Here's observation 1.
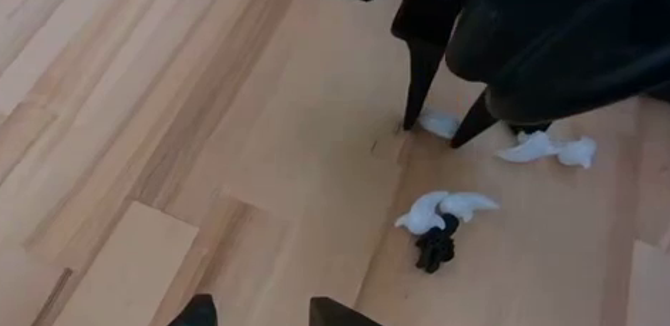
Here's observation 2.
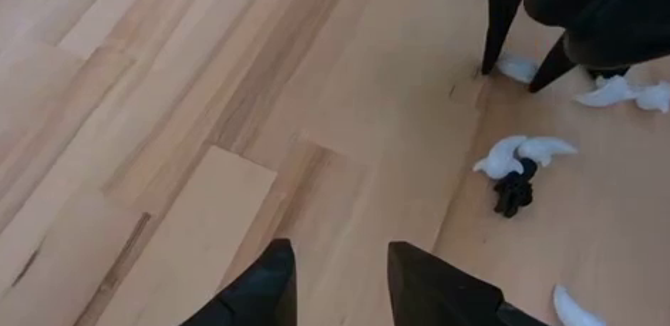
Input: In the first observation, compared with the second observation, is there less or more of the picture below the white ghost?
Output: less
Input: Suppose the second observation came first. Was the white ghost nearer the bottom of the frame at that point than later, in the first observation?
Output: no
